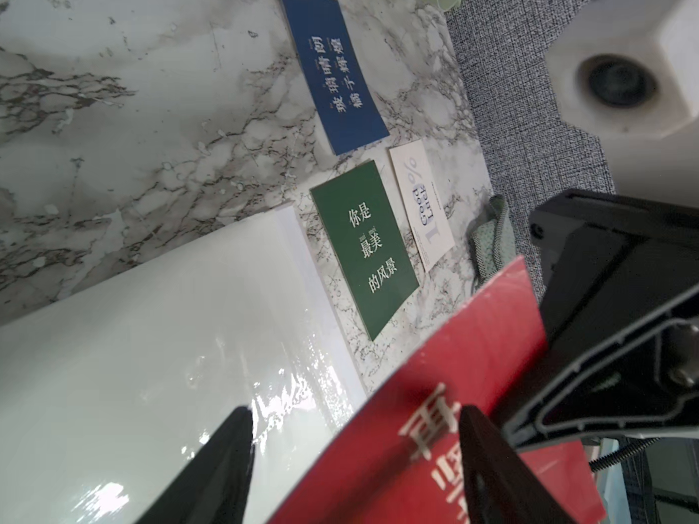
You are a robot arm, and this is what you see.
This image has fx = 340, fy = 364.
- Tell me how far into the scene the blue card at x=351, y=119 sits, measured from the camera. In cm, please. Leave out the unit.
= 33.3
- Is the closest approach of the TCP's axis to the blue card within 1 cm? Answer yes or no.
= No.
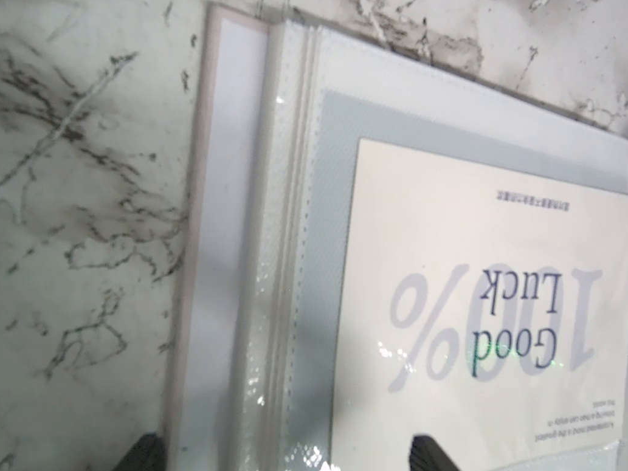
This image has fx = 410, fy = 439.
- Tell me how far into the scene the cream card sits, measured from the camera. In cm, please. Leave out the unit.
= 12.9
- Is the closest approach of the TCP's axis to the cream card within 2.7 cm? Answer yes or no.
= No.
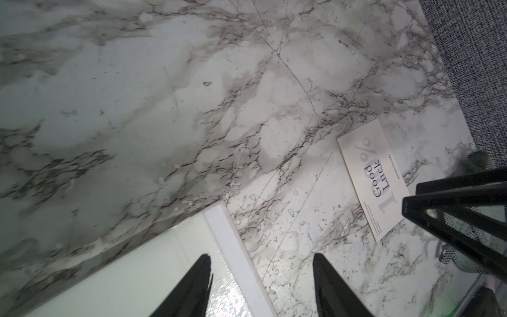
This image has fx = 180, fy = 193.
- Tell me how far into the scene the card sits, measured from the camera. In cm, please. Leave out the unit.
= 24.7
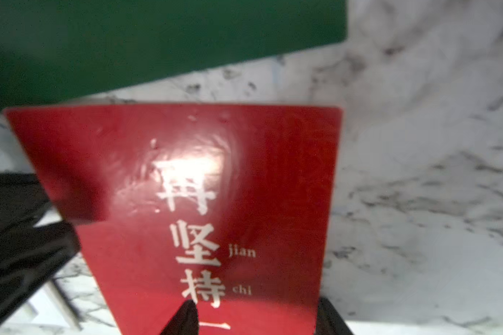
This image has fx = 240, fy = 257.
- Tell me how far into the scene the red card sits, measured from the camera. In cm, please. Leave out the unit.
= 7.5
